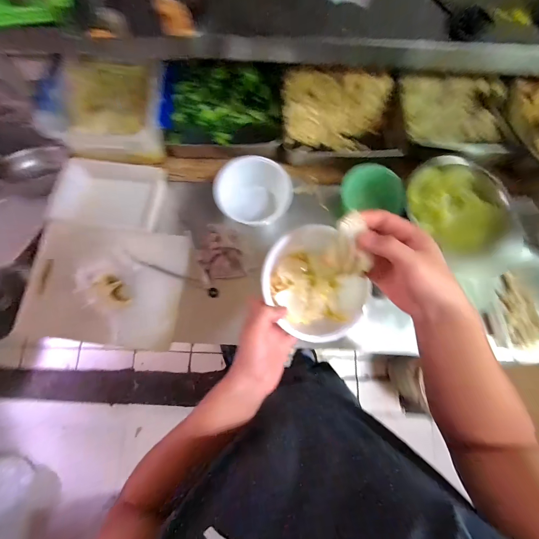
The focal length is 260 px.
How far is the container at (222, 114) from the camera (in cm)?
66.1
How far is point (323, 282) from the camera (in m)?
0.361
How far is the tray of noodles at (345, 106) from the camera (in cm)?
67.3
